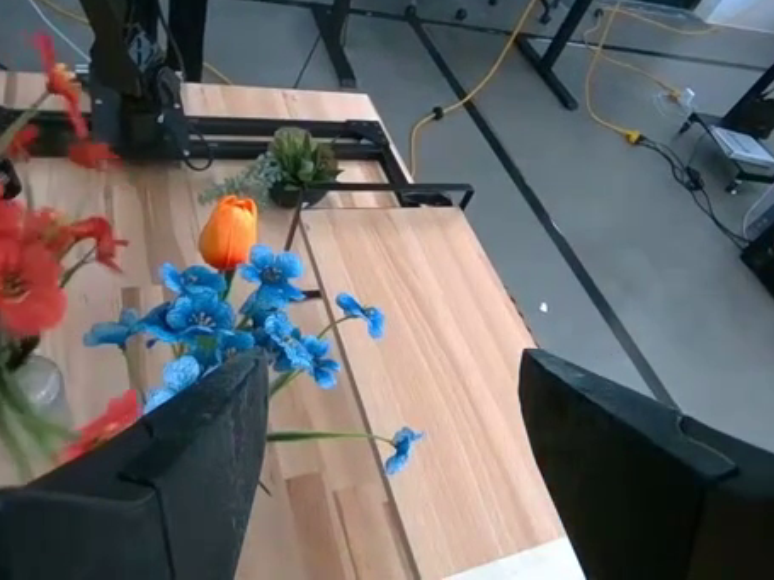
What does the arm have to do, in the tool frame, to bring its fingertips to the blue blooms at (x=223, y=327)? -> Left: 7.5 cm; down: 6.7 cm; forward: 15.4 cm.
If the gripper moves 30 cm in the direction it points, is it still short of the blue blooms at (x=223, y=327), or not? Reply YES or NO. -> NO.
